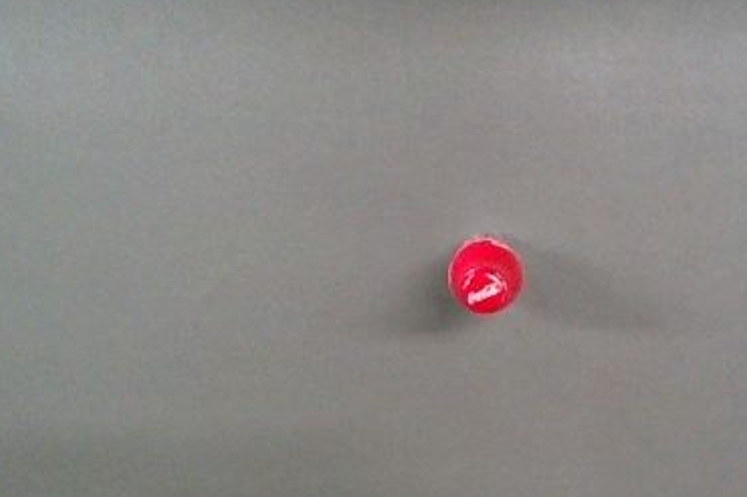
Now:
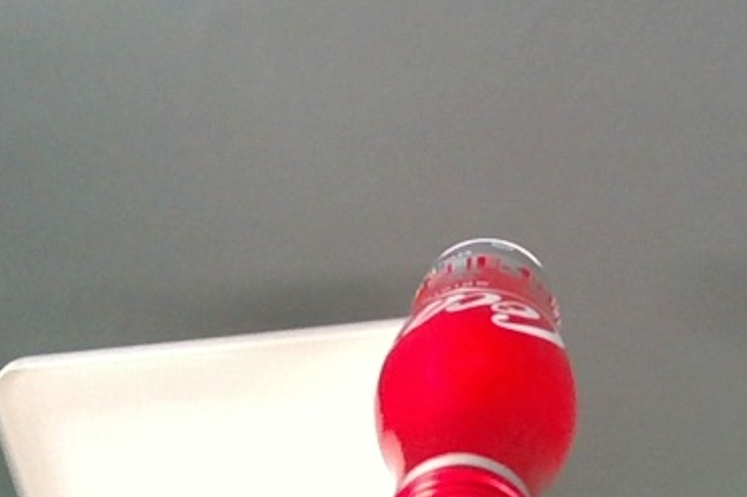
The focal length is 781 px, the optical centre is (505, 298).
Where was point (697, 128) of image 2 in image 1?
[320, 385]
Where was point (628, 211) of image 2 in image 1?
[273, 444]
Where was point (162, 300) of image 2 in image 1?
out of view
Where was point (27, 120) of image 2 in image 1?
out of view
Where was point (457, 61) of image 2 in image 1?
[143, 331]
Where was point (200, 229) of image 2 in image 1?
out of view
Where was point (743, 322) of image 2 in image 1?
out of view
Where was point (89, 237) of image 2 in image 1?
out of view
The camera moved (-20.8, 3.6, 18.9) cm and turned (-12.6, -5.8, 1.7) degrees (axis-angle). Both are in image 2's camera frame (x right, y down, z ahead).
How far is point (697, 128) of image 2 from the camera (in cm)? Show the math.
Same point in image 1: (320, 385)
Lens distortion: small
Corrected for the turn = (320, 385) rotated by (12.6, 5.8, -1.7) degrees = (402, 217)
Disparity in x = 402 − 697 = -295 px
Pixels from centre = 402 − 505 = -103 px
Depth = (focal length × move right − pixels from centre × move ahead) ÷ disparity = (781 × (-20.8) − (-103) × 18.9) ÷ (-295) = (-16244.8 − (-1946.7)) ÷ (-295) = -14298.1 ÷ (-295) = 48.5 cm
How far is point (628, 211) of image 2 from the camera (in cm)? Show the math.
Same point in image 1: (273, 444)
Lens distortion: small
Corrected for the turn = (273, 444) rotated by (12.6, 5.8, -1.7) degrees = (362, 274)
Disparity in x = 362 − 628 = -266 px
Pixels from centre = 362 − 505 = -143 px
Depth = (focal length × move right − pixels from centre × move ahead) ÷ disparity = (781 × (-20.8) − (-143) × 18.9) ÷ (-266) = (-16244.8 − (-2702.7)) ÷ (-266) = -13542.1 ÷ (-266) = 50.9 cm
